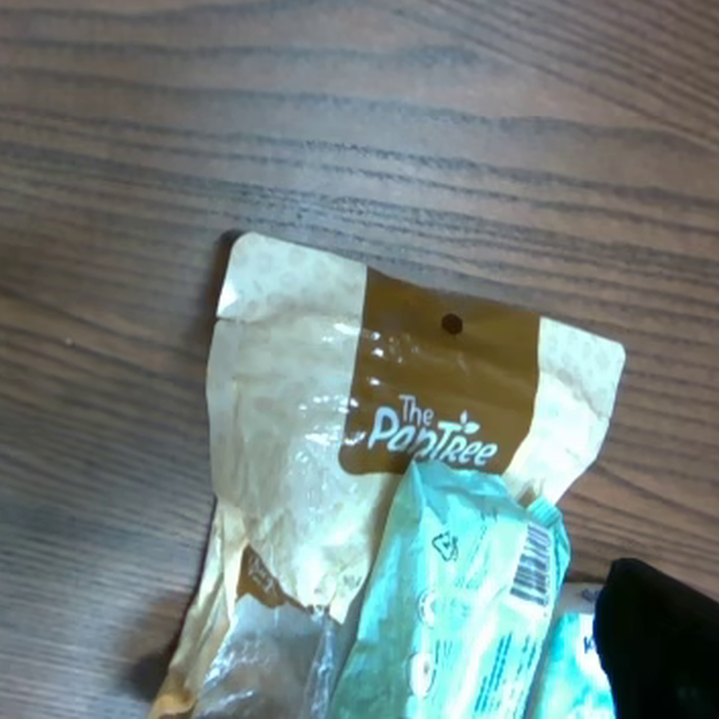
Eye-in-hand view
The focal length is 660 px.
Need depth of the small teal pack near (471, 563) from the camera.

7.9 inches

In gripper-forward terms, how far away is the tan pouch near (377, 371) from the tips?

4.2 inches

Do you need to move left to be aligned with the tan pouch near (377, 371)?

no

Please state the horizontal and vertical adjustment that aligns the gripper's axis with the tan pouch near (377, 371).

1.3 inches to the right / 0.8 inches down

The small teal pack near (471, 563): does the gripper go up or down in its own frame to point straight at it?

down

